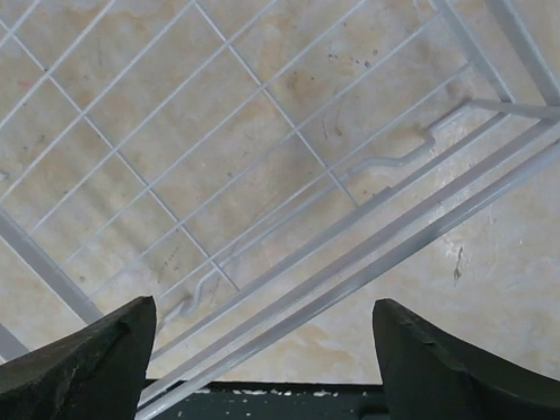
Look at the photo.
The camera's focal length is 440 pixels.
Query: How far apart are the fingertips and the dish rack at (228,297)? Measure in mm. A rough figure will do. Say it as you would aloud.
Result: One hundred sixty-nine millimetres
